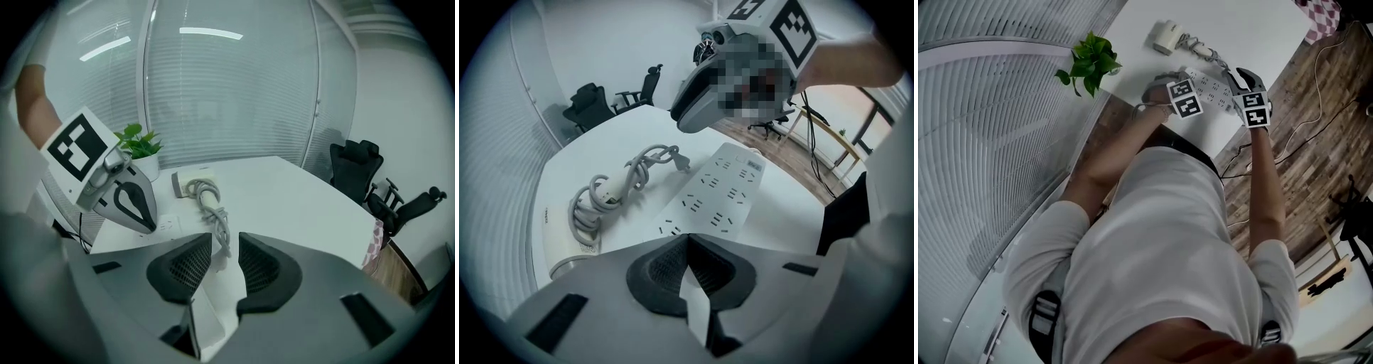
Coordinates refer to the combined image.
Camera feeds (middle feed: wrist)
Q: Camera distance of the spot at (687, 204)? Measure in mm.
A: Along the camera's viewing axis, the spot at (687, 204) is 131 millimetres out.
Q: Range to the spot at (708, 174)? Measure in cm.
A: The z-distance from the camera to the spot at (708, 174) is 15.5 centimetres.
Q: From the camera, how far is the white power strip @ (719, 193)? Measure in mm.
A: The range from the camera to the white power strip @ (719, 193) is 137 millimetres.
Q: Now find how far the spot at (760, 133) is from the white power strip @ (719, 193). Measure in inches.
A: The distance from the white power strip @ (719, 193) to the spot at (760, 133) is 88.0 inches.
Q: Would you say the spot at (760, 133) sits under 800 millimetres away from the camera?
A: No
